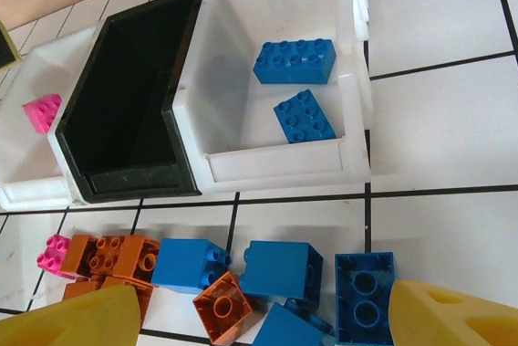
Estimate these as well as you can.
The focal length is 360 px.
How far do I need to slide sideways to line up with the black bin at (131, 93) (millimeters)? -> 127 mm left
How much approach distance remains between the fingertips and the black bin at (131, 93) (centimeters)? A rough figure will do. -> 29 cm
